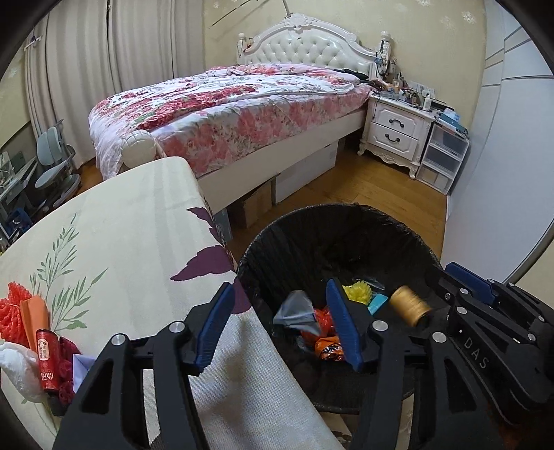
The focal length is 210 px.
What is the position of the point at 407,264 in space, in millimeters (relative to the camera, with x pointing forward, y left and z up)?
(273, -192, -47)

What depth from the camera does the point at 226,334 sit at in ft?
0.391

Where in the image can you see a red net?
(16, 308)

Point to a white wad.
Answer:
(17, 372)

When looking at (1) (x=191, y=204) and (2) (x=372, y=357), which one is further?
(1) (x=191, y=204)

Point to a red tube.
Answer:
[47, 357]

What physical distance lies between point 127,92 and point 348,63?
2.031 metres

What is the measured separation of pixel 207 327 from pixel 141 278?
0.318 ft

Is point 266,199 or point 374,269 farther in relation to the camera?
point 266,199

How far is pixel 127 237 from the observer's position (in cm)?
16.7

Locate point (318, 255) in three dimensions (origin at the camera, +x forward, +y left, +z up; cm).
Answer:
(33.0, -6.3, -3.6)

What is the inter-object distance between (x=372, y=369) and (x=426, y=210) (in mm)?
1487

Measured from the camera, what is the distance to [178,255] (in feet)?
0.518

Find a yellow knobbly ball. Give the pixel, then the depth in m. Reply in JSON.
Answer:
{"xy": [358, 293], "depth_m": 0.289}

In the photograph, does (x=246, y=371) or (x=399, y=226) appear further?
(x=399, y=226)

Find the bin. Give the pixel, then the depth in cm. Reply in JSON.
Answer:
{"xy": [277, 239], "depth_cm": 27.5}

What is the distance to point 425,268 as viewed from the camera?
0.244 m

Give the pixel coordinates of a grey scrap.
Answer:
(296, 312)

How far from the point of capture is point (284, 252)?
282mm

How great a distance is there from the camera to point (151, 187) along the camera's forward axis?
22.4cm

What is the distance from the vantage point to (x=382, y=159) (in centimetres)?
152.8

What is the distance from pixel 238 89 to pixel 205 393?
86.7cm

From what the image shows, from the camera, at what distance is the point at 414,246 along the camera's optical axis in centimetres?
26.2
